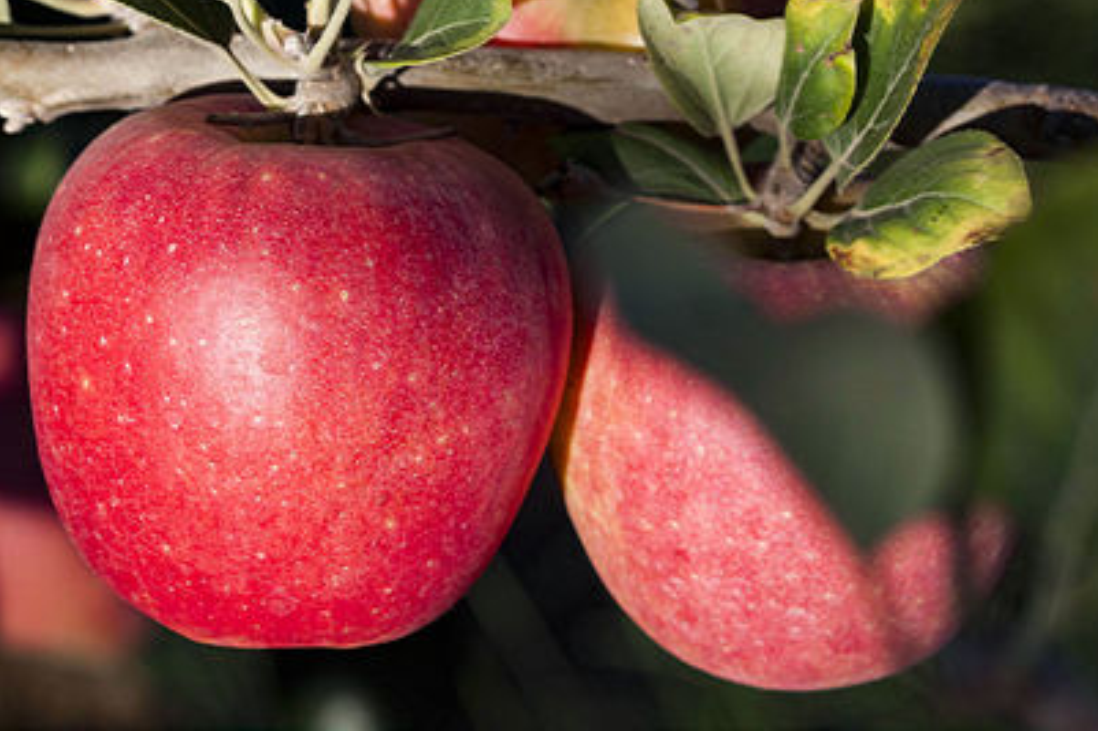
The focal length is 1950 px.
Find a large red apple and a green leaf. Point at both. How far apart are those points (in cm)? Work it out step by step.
Large red apple: pixel (291, 376), depth ≈ 28.3 cm
Green leaf: pixel (809, 398), depth ≈ 22.5 cm
Difference in the image plane ≈ 6.5 cm
Depth difference = 28.3 - 22.5 = 5.8 cm
Distance = √(difference in the image plane² + depth difference²) = √(6.5² + 5.8²) = 8.7 cm
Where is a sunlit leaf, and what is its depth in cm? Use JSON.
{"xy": [932, 206], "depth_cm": 29.1}
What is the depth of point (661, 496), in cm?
32.0
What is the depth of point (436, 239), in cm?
28.8
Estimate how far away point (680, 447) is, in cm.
31.6
